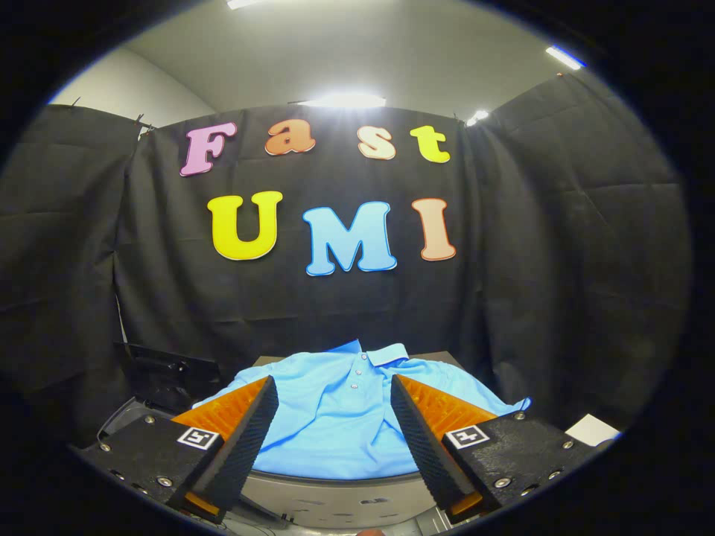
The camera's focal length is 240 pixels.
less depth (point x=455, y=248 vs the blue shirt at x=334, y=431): The blue shirt at x=334, y=431
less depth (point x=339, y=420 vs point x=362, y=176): Point x=339, y=420
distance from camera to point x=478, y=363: 88.6 centimeters
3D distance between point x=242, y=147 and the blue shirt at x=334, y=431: 118.7 centimeters
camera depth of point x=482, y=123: 84.1 centimeters
